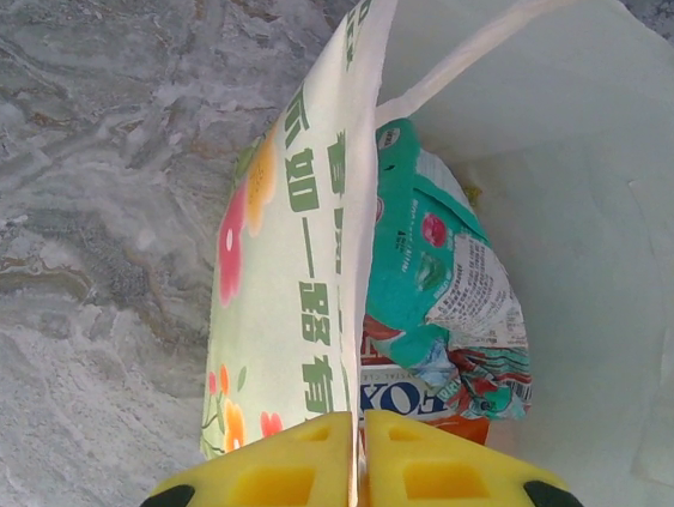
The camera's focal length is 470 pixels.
how about pixel (85, 445), is it farther than 50 centimetres from the camera
Reply YES or NO. NO
Guess how far the paper bag at (583, 210) is from the lens. Use cm. Round it. The depth is 23 centimetres.
What distance separates pixel (85, 174) from the camera, in cm? Round it. Estimated at 31 centimetres.
Range to pixel (542, 421), in cm? Round it. 24 centimetres.
Please compute the straight-line distance between pixel (85, 445) and pixel (74, 113). Use cm. Round it. Just about 21 centimetres.
Distance of pixel (396, 430) from the lens, in cm? Round it. Its depth is about 8 centimetres.
